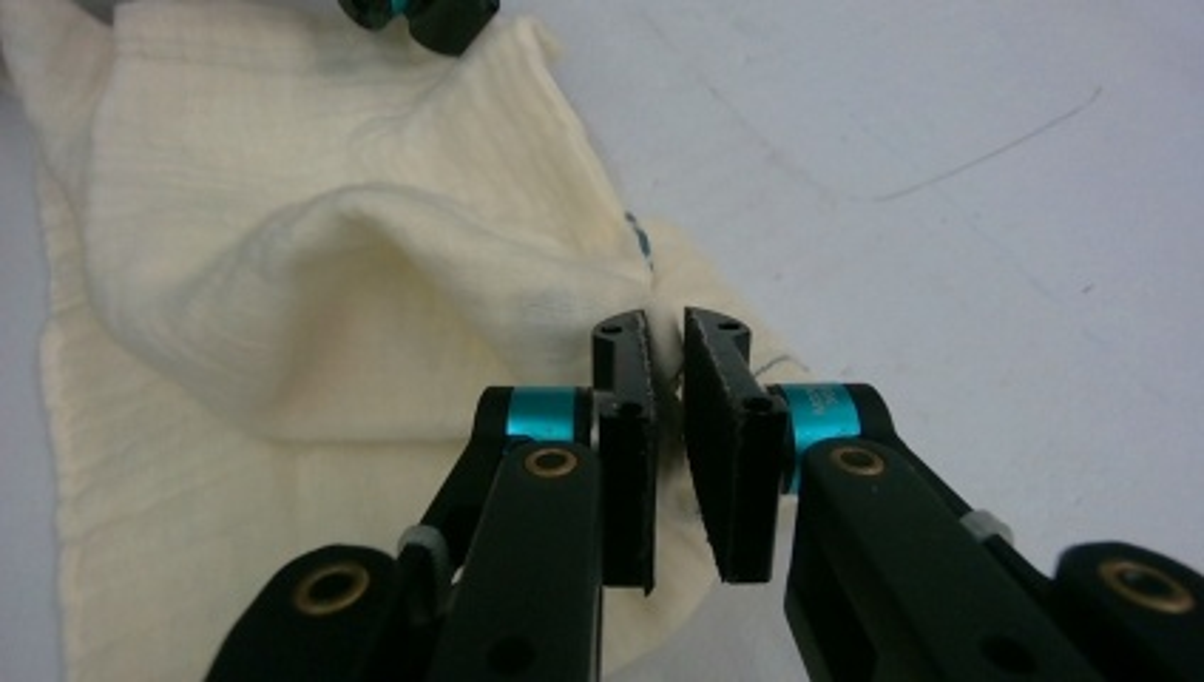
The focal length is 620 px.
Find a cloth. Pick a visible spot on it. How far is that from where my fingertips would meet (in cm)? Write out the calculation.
Where the fingertips would meet: pixel (649, 376), depth ≈ 11.2 cm
Cloth: pixel (345, 248), depth ≈ 12.2 cm
Ahead = object depth − fingertip depth = 12.2 − 11.2 = 1.0 cm
Right of the fingertips ≈ -6.0 cm
Down from the fingertips ≈ -2.5 cm
Total distance = √(ahead² + right² + down²) = √(1.0² + (-6.0)² + (-2.5)²) = 6.6 cm
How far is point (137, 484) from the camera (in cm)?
14.8
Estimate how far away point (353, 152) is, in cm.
18.9
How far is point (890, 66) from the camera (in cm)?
23.3
